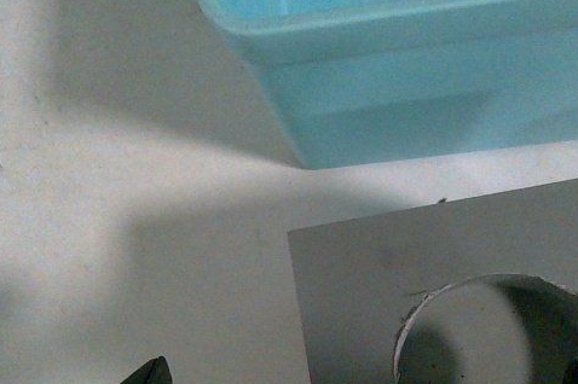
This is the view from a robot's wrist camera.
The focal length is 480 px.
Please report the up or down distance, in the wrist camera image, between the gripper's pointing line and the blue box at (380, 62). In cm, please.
Moving 5.2cm up aligns it.
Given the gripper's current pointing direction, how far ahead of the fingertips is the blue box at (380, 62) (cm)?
Approx. 5.3cm.
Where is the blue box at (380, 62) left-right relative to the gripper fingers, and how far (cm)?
I'd say 0.9cm right.
